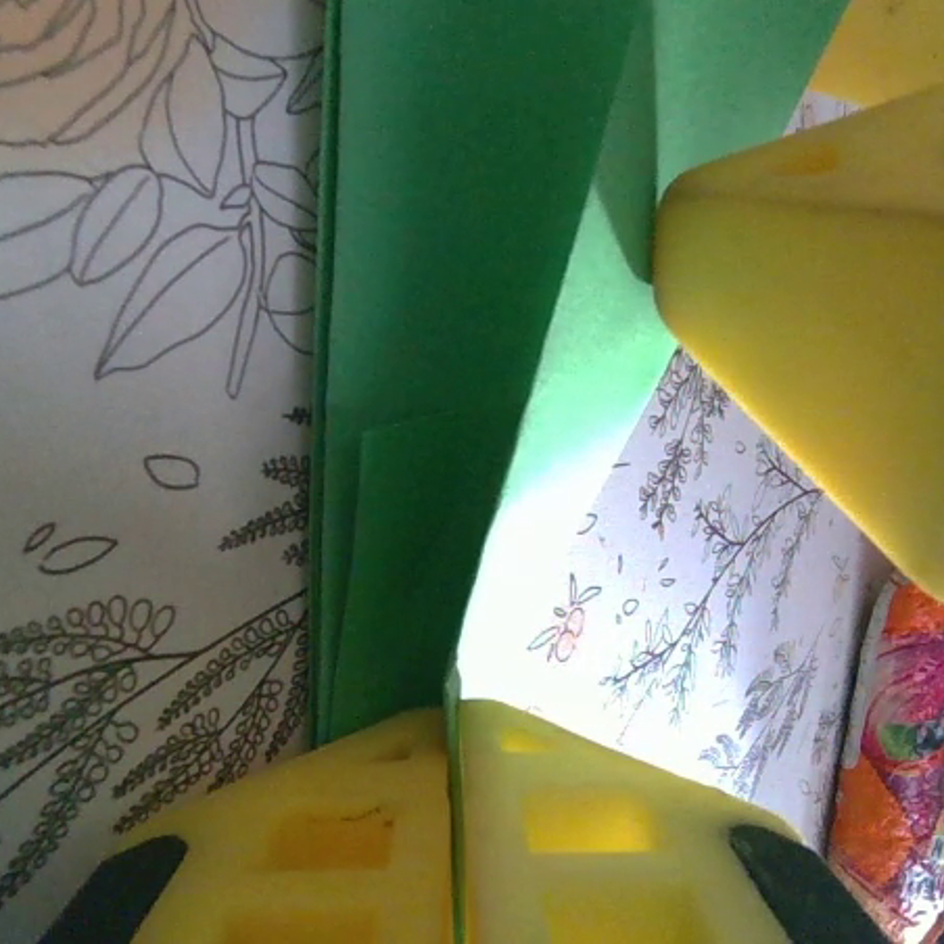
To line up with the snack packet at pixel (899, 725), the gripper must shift right.
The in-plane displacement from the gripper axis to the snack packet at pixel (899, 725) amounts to 13.9 cm to the right and 11.5 cm down.
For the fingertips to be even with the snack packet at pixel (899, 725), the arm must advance 11.7 cm.
